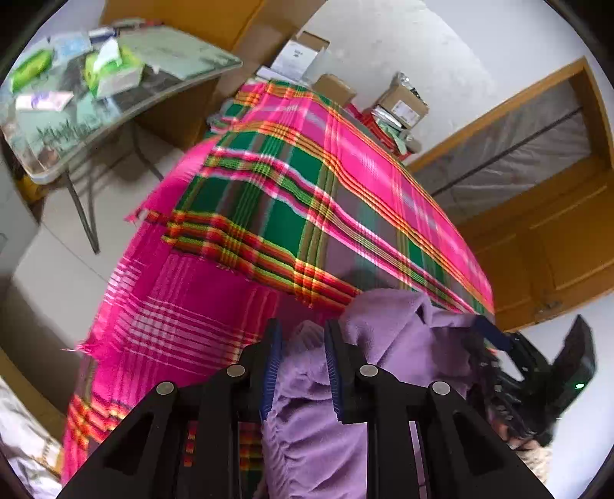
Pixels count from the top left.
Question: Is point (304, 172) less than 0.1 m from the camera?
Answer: No

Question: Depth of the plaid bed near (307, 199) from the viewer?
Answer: 0.207 m

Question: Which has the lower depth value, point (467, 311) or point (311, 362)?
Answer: Point (311, 362)

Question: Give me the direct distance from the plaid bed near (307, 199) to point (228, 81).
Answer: 0.839 m

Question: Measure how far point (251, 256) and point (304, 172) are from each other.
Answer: 0.104 m

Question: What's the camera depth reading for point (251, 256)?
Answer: 0.159 m

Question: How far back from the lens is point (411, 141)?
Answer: 0.908 m

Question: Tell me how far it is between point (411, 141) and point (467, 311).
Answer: 0.853 m

